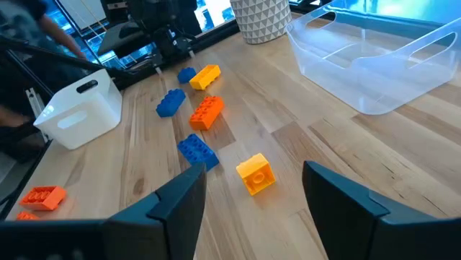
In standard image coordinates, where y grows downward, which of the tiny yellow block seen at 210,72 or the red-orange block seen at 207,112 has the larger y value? The red-orange block
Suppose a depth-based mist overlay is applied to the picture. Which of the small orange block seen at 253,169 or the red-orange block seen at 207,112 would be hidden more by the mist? The red-orange block
